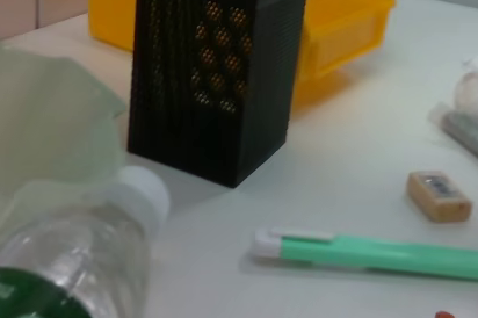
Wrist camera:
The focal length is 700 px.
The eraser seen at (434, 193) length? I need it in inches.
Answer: ~1.4 inches
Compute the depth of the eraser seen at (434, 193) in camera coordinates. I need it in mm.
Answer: ~378 millimetres
